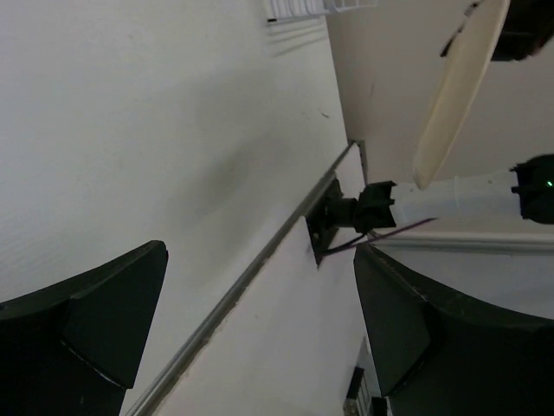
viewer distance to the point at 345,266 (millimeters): 806
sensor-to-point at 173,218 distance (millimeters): 358
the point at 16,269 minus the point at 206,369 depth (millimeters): -155
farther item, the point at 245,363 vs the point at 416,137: point at 416,137
